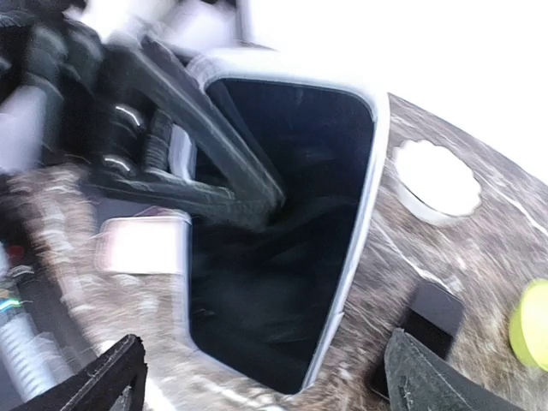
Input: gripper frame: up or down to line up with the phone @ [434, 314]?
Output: Down.
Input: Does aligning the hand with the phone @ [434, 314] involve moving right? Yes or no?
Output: Yes.
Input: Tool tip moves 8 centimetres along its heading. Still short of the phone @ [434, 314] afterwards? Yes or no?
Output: Yes.
